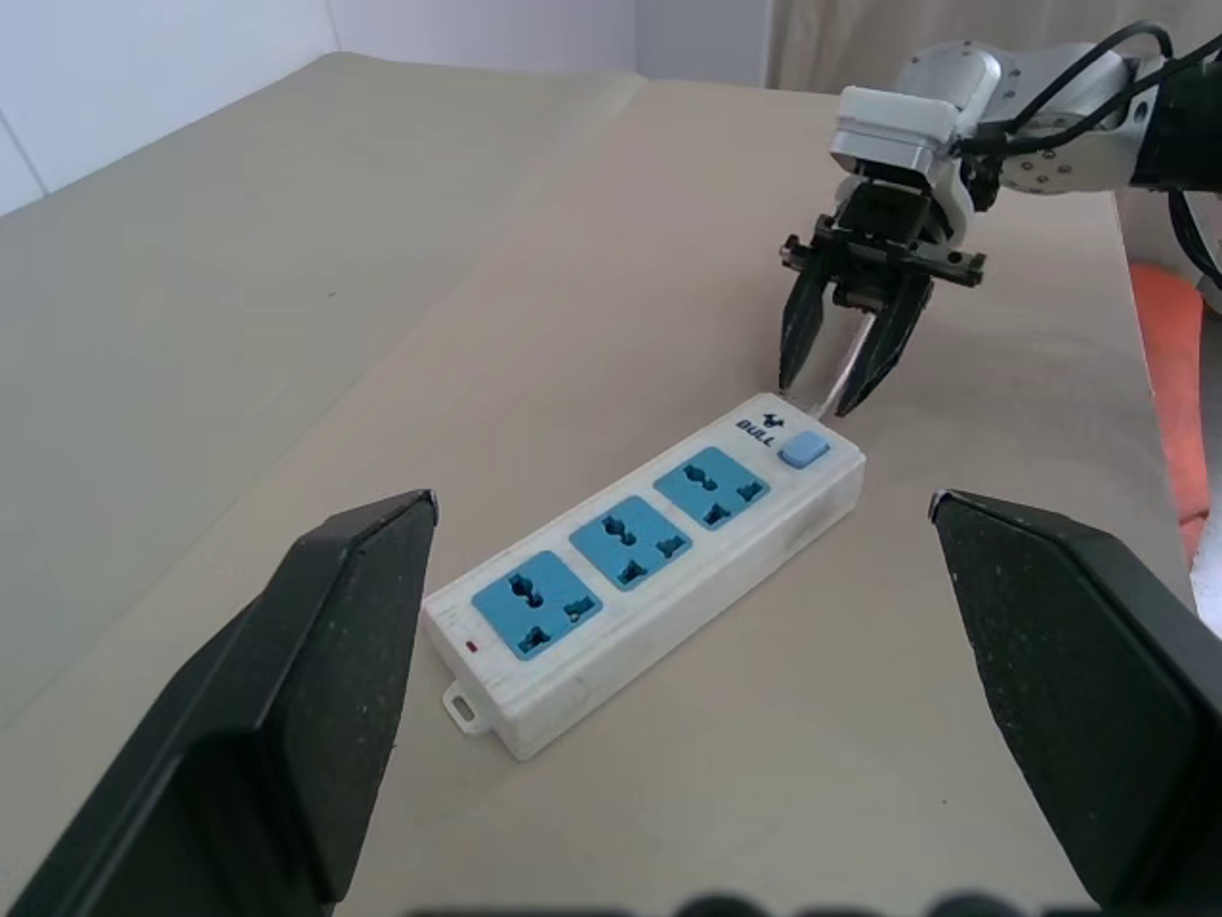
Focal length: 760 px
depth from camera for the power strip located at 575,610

It's 26.8 centimetres away.

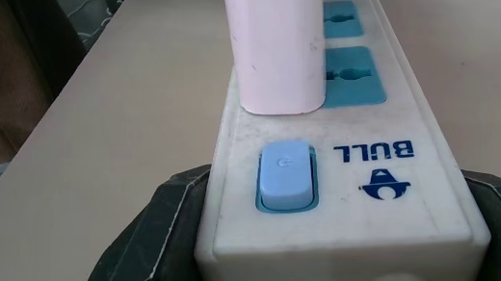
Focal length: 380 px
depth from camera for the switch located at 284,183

It's 7.5 centimetres away.

